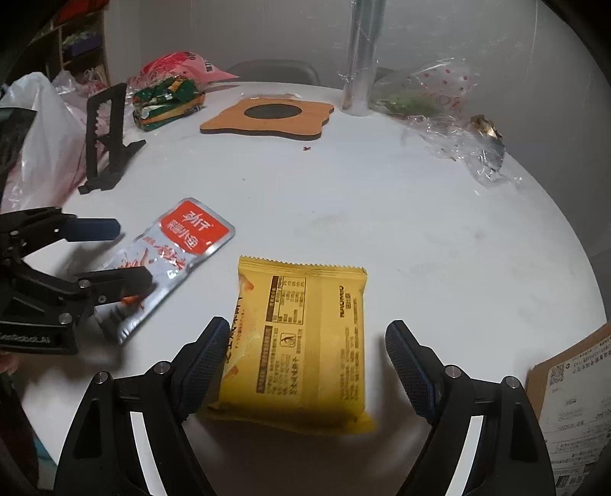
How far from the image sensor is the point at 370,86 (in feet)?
1.054

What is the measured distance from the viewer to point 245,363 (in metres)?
0.095

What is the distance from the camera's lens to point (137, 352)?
4.32 inches

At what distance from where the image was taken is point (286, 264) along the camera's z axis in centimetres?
13.4

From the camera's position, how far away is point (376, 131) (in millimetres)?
319

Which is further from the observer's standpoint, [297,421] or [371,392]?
[371,392]

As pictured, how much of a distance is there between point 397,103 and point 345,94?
0.108 m

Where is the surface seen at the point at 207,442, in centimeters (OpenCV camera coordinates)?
(-5.0, 9.4, 8.6)

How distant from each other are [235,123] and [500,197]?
16.15 inches

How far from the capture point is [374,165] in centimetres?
24.7

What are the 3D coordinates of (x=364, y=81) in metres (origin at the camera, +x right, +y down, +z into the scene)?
(0.104, -0.311, 0.311)

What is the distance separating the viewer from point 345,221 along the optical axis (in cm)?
18.6

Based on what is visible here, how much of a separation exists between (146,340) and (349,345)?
0.120 meters

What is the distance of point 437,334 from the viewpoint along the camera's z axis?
13.1cm

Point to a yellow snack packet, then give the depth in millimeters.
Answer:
(301, 343), 102 millimeters

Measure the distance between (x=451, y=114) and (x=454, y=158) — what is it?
106mm

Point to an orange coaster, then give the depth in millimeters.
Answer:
(267, 116), 311 millimeters

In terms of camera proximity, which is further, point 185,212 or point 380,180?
point 380,180

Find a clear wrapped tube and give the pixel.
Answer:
(361, 57)

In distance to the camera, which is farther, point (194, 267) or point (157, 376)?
point (194, 267)

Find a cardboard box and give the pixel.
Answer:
(573, 381)

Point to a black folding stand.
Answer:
(102, 133)
